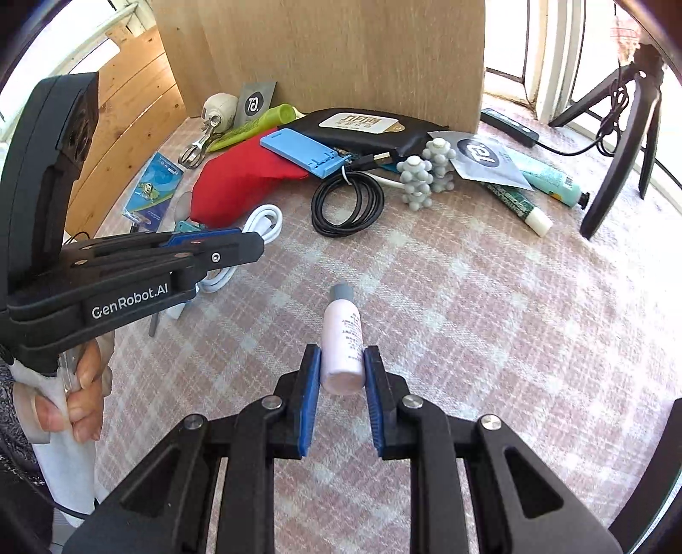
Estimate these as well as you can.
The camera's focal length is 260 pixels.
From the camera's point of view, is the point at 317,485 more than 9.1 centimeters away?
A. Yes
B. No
A

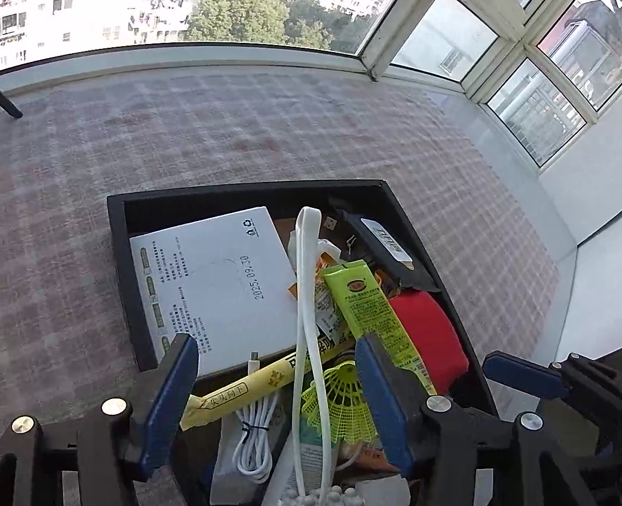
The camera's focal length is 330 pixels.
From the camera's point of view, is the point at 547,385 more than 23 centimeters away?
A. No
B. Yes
A

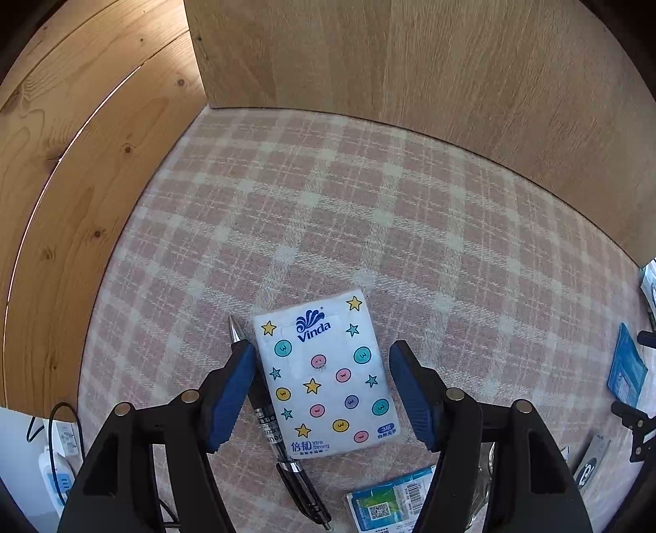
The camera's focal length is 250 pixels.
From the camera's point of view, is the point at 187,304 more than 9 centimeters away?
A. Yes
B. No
A

